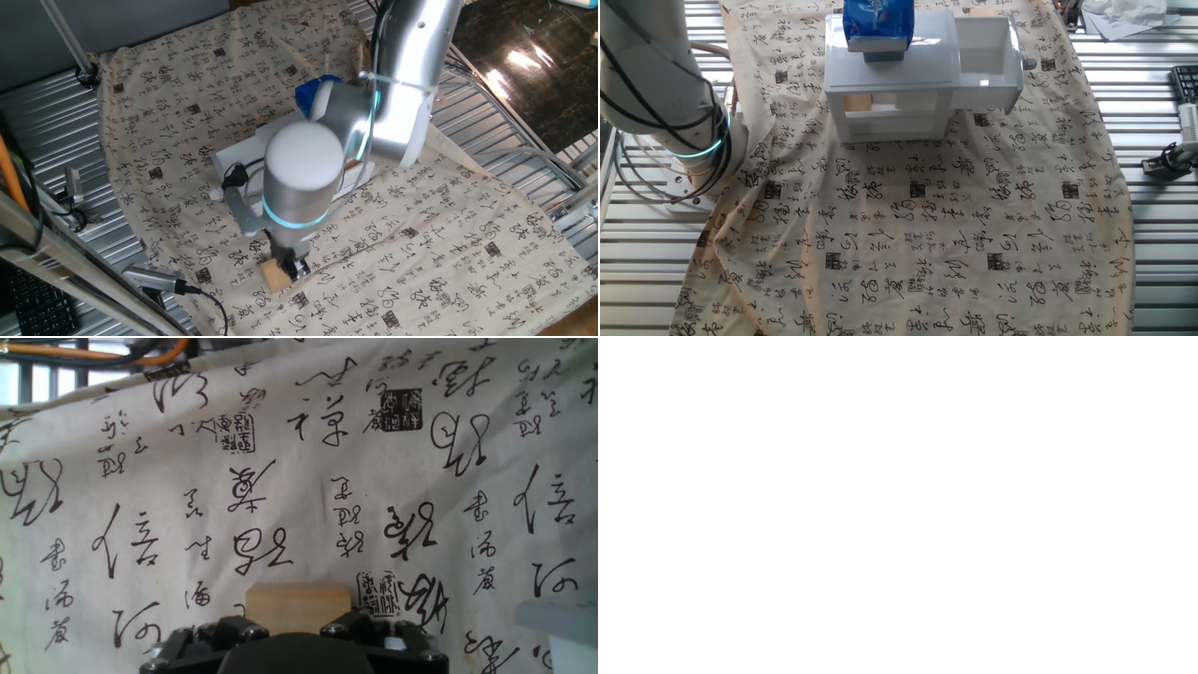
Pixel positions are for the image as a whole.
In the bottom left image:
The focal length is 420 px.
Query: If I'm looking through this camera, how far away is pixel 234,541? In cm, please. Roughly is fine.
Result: Somewhere near 29 cm.
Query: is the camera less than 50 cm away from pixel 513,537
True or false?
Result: true
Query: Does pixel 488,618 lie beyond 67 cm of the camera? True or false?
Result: false
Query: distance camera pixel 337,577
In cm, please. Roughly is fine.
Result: Estimated at 29 cm.
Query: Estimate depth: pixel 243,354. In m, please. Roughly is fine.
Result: Depth: 0.30 m.
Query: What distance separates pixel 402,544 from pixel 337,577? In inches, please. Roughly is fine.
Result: Roughly 2 in.
